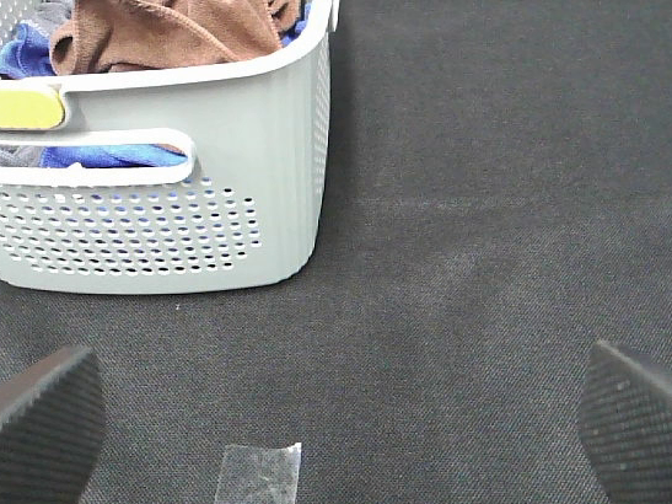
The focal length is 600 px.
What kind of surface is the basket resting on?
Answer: It is resting on a surface covered with dark, woven fabric.
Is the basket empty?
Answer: No, it holds cloths.
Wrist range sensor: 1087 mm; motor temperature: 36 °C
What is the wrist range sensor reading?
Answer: 1087 mm
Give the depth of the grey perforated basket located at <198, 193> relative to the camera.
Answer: 32.8 cm
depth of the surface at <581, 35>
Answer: 60.3 cm
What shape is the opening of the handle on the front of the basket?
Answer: The handle opening is a long, horizontal slot with rounded corners.
